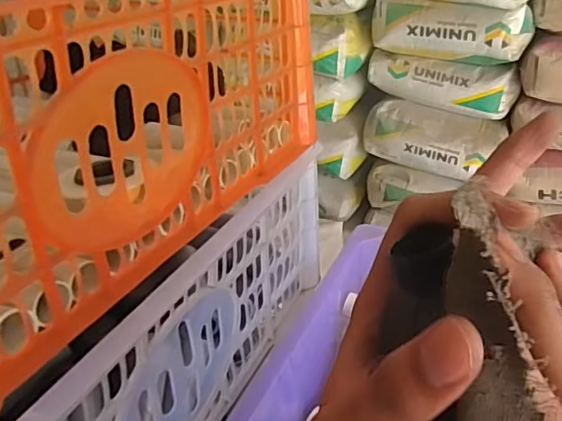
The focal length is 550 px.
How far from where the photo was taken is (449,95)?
1214 mm

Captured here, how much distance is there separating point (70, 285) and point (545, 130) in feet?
0.714

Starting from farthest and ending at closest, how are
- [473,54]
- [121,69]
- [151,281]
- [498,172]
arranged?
[473,54]
[151,281]
[121,69]
[498,172]

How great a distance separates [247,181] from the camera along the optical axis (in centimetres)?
38.6

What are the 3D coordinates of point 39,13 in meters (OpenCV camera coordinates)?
(-0.087, -0.074, 0.215)

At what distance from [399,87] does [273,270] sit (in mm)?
921

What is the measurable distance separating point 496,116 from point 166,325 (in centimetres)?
107.1

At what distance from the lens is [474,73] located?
117.1cm

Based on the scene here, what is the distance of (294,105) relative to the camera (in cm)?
43.0

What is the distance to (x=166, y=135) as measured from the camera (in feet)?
1.006

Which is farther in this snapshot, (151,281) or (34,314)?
(151,281)

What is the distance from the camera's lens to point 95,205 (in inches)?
10.67

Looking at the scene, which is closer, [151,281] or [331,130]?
[151,281]

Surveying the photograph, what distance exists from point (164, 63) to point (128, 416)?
0.616ft

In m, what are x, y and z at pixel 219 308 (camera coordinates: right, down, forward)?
(-0.038, 0.065, 0.390)

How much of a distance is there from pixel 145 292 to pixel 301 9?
0.236 m

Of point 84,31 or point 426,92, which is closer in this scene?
point 84,31

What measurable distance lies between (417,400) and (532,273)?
0.184 ft

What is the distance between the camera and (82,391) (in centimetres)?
27.0

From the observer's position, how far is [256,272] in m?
0.431

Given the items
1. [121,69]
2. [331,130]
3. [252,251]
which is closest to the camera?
[121,69]

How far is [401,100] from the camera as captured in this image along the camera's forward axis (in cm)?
126.5

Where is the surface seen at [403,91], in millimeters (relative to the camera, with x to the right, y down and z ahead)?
(296, -286, 1258)
